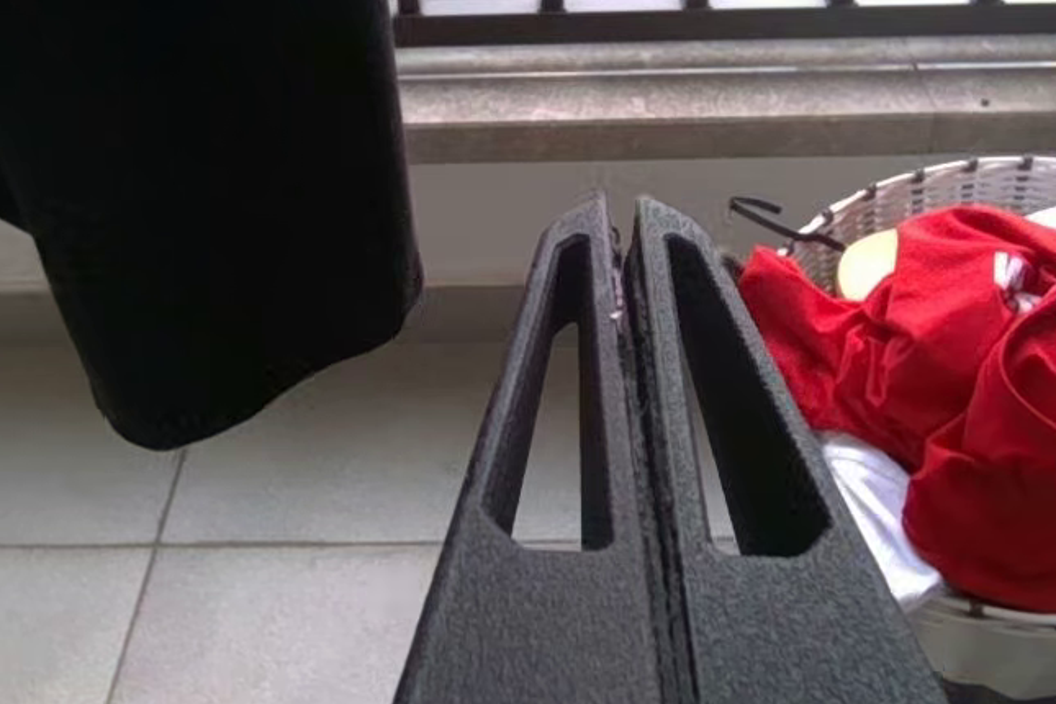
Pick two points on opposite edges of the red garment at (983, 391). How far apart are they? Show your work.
True size ≈ 21.4 cm
Endpoints: (931, 213), (1049, 612)
Apparent size = √((1049 − 931)² + (612 − 213)²) = 416 px
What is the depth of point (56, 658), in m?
0.878
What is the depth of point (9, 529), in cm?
96.9
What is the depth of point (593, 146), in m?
0.924
